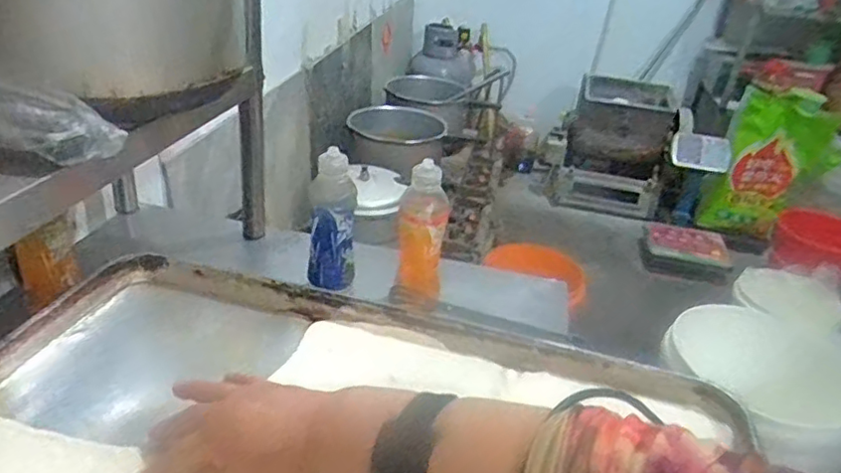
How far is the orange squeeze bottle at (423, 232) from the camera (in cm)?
89.4
